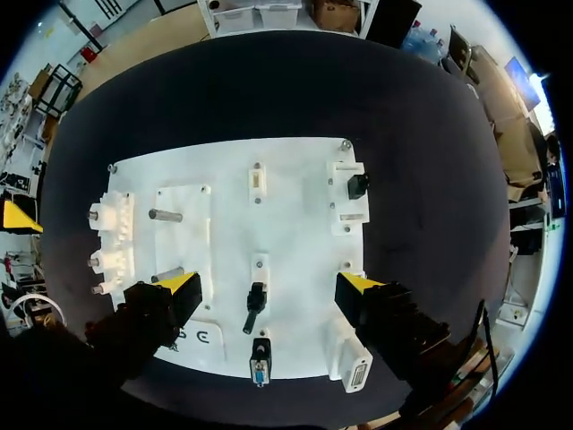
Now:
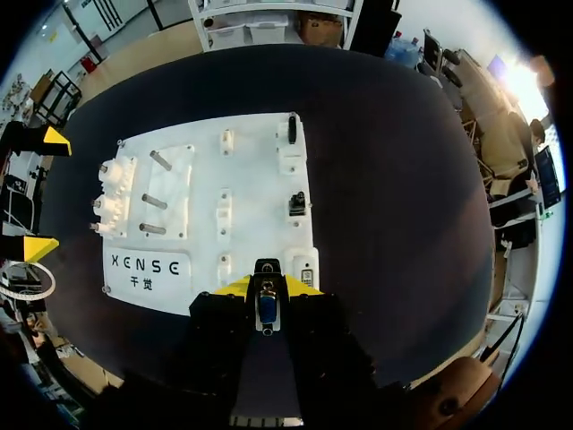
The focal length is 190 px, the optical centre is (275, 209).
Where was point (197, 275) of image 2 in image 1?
[231, 344]
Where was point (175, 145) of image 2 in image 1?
[186, 183]
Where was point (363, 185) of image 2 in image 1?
[416, 239]
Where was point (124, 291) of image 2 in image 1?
hidden
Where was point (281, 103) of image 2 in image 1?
[326, 122]
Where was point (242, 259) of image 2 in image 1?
[283, 331]
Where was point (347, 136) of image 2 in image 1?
[404, 175]
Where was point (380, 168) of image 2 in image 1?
[433, 216]
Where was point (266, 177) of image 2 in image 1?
[313, 239]
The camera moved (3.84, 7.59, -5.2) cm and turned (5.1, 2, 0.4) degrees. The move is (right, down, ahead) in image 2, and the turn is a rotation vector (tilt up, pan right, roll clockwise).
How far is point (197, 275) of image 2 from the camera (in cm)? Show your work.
In image 1: (231, 344)
Lens distortion: too large to triangulate
Estimated depth: about 19.0 cm
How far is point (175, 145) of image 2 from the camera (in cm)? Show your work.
In image 1: (186, 183)
Lens distortion: too large to triangulate
Estimated depth: about 22.5 cm
